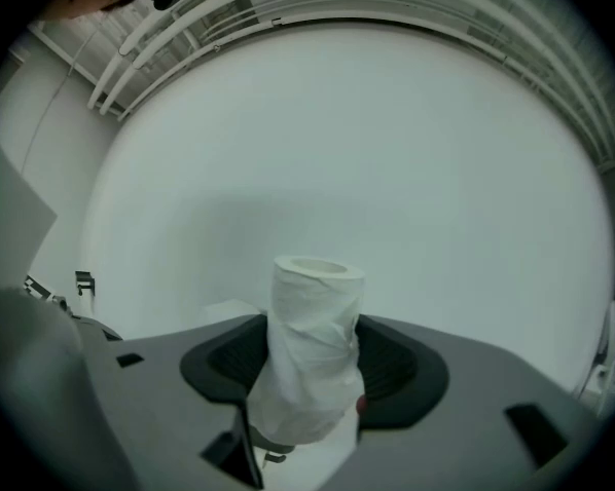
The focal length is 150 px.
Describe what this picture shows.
A gripper with black fingertips holds a crinkled white roll in front of a large, plain white surface, with white pipes or rails along the top of the view.

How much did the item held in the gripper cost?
Can't tell from the photo.

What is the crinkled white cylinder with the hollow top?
A roll, seemingly of paper or tissue.

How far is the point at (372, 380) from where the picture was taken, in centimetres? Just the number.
6.4

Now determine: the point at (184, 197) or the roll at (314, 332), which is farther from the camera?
point at (184, 197)

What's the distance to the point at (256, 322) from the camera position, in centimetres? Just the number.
8.1

